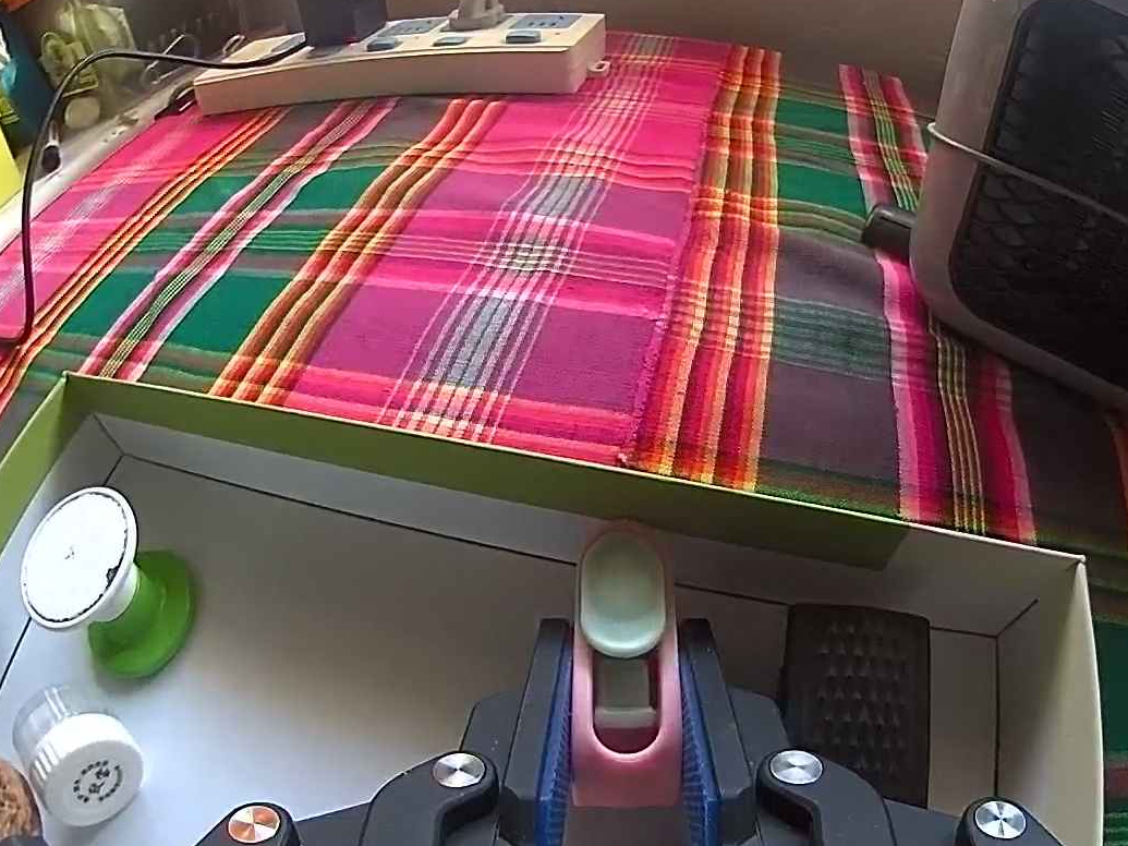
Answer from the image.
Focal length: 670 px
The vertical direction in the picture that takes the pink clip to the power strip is up.
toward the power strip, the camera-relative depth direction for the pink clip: farther
